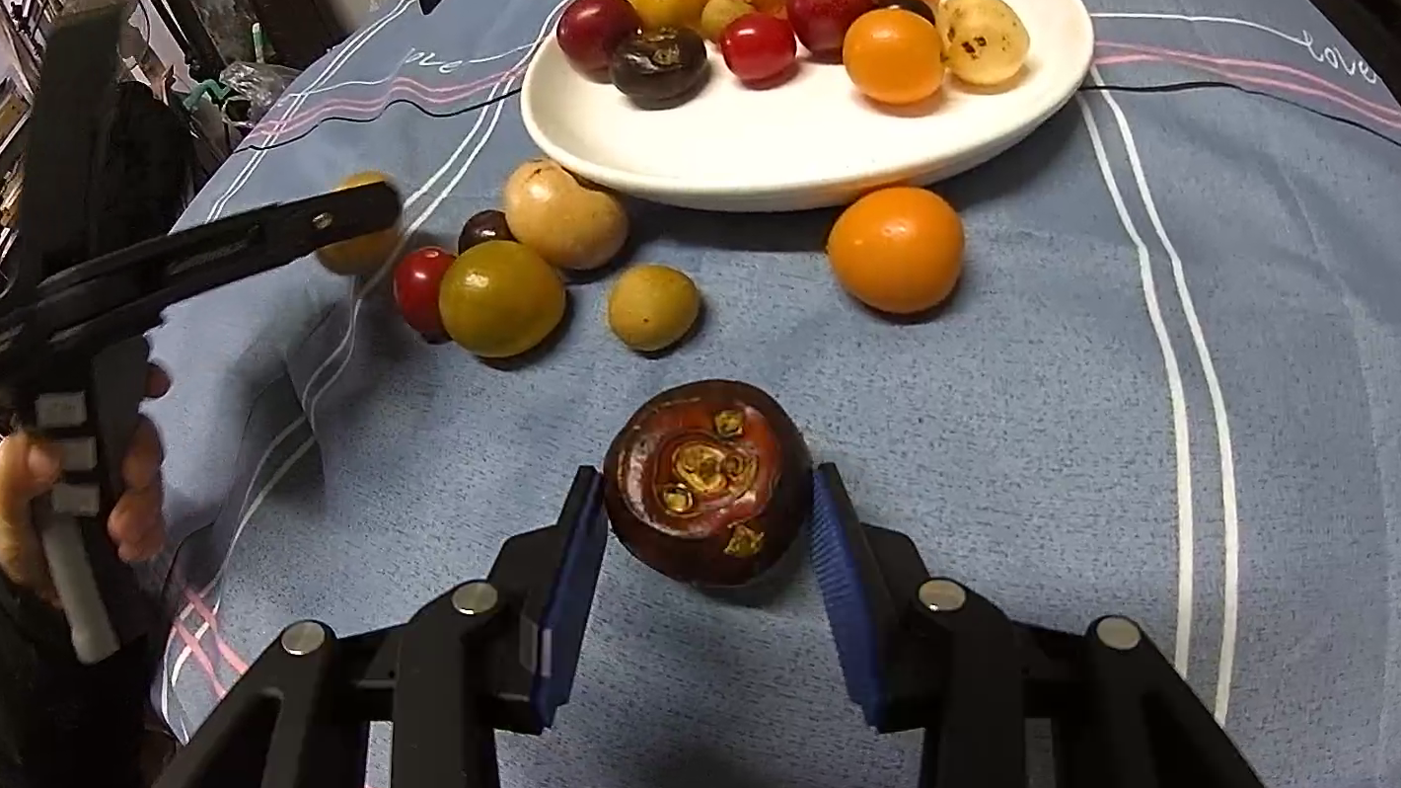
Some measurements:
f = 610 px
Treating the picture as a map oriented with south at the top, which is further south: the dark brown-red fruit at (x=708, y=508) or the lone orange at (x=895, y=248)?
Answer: the lone orange
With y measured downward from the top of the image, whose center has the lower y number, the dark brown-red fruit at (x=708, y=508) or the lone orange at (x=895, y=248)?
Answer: the lone orange
